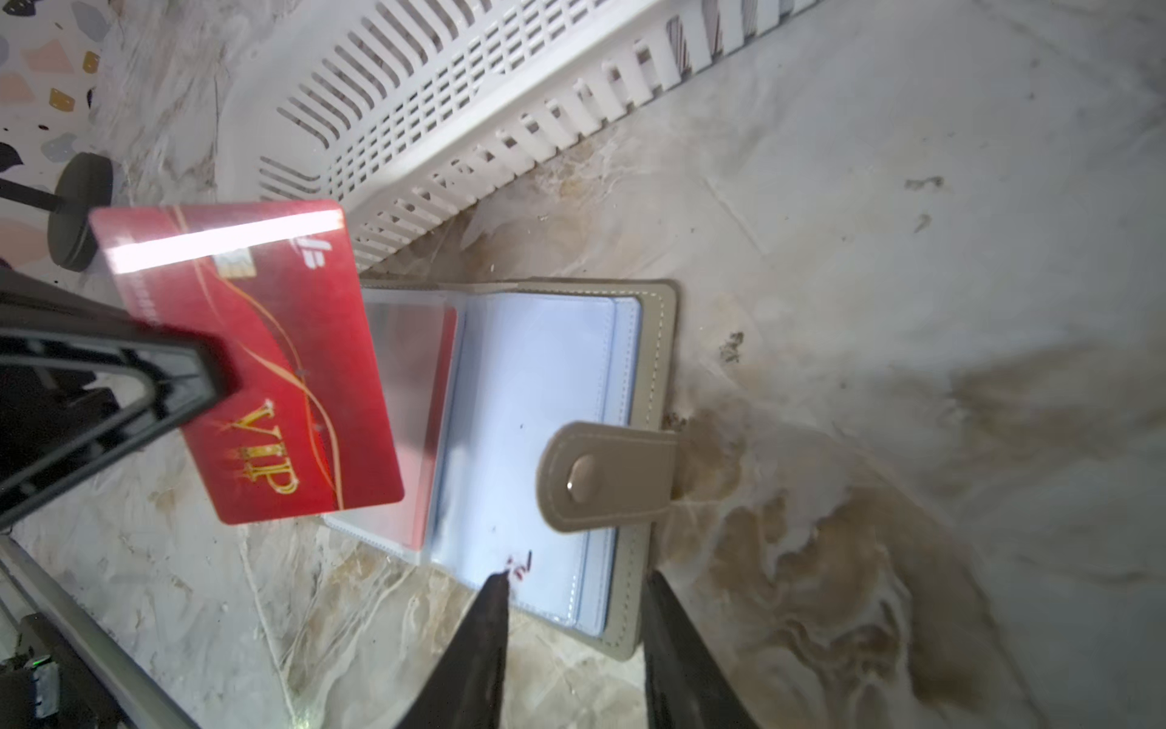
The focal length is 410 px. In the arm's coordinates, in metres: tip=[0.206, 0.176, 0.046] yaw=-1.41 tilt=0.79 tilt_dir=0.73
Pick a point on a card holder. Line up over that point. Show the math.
Card holder: pixel (542, 354)
Spot straight below the gripper: (626, 561)
Error right in the picture ≈ -0.028 m
Error up in the picture ≈ 0.061 m
Picture right, in the arm's axes = (cos(yaw), sin(yaw)) = (cos(-1.41), sin(-1.41)) = (0.160, -0.987)
Picture up, in the arm's axes = (-sin(yaw), cos(yaw)) = (0.987, 0.160)
Move = error right × picture right + error up × picture up = -0.028 × (0.160, -0.987) + 0.061 × (0.987, 0.160) = (0.056, 0.037) m
New position = tip + move = (0.206, 0.176) + (0.056, 0.037) = (0.262, 0.213) m
Distance to move = √(0.056² + 0.037²) = 0.067 m
Already lined up (within 0.02 m)? 0.067 ≥ 0.02, so no
